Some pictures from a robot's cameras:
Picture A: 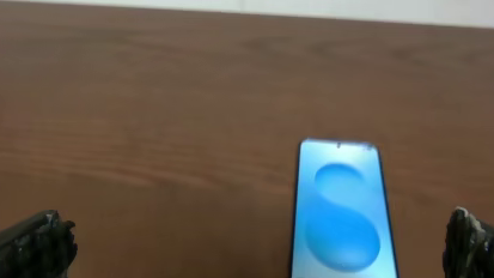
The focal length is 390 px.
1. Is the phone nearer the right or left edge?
Right
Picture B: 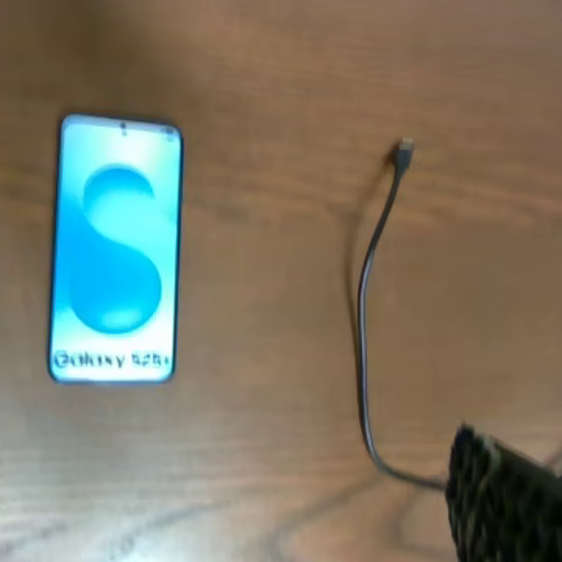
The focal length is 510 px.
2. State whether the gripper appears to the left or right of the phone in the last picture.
Right
